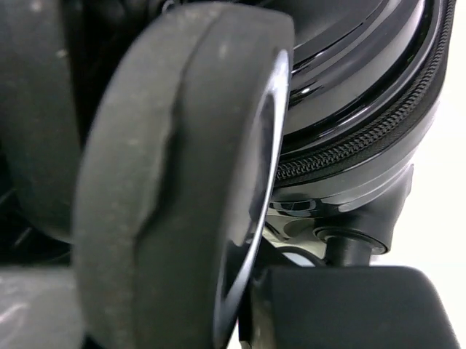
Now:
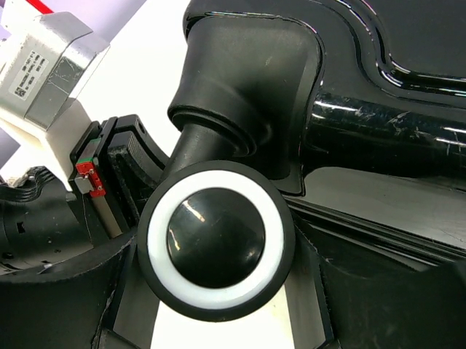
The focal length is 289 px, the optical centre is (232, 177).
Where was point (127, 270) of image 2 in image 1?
on the gripper
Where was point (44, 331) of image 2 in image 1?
on the gripper
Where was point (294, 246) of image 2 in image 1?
moved
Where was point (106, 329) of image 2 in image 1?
on the gripper
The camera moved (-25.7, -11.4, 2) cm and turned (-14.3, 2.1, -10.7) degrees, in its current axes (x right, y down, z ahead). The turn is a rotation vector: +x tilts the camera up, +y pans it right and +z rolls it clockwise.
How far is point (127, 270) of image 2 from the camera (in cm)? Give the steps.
In image 1: it moves with the camera, so can't triangulate
Depth: about 9.7 cm
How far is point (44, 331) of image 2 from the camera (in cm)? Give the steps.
In image 1: it moves with the camera, so can't triangulate
Depth: about 6.7 cm
